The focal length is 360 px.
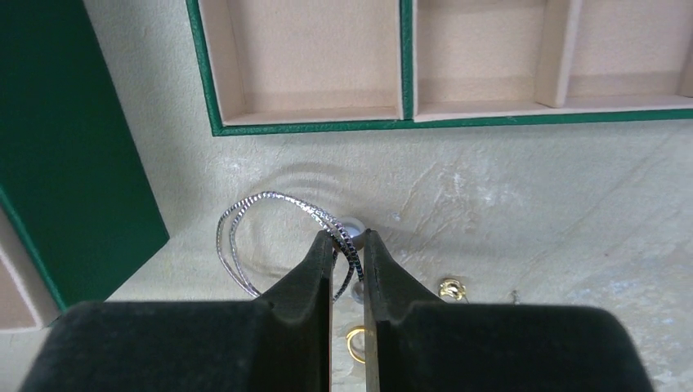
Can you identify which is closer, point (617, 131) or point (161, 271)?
point (617, 131)

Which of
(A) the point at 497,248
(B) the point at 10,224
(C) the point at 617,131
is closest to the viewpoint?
(B) the point at 10,224

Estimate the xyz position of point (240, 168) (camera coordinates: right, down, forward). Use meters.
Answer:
(-0.048, -0.014, 0.152)

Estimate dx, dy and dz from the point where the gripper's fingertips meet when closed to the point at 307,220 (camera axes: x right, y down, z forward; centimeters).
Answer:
(-1.9, -0.7, 1.0)

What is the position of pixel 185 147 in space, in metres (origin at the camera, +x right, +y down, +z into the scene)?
(-0.071, -0.023, 0.150)

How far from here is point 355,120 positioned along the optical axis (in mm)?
118

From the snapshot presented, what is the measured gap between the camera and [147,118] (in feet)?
0.479

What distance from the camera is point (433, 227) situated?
6.19 inches

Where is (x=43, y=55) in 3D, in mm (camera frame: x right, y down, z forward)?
(-99, -47, 113)

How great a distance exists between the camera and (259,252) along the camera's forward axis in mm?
169

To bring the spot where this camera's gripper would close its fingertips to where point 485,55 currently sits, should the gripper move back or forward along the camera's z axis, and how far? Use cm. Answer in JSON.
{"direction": "back", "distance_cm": 2.3}

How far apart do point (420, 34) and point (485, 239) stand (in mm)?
90

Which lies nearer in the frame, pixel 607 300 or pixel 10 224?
pixel 10 224

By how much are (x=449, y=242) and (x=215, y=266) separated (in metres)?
0.113

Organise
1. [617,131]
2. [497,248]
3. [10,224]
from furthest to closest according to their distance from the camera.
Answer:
[497,248] → [617,131] → [10,224]

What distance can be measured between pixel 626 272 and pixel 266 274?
0.549 feet

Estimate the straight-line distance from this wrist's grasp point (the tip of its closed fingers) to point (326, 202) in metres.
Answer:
0.019

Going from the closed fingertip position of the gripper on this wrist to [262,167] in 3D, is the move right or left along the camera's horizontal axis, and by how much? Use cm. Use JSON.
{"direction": "left", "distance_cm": 3.7}

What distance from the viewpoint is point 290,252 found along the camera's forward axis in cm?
16.8

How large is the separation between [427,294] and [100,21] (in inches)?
5.99

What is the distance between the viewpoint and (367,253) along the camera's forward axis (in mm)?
117

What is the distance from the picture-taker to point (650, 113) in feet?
0.363

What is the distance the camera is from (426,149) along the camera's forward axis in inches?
5.63

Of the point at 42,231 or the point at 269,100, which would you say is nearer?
the point at 42,231

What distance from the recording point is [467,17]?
12.3cm

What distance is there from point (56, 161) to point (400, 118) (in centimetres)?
11.3

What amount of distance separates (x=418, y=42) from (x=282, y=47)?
0.163 feet
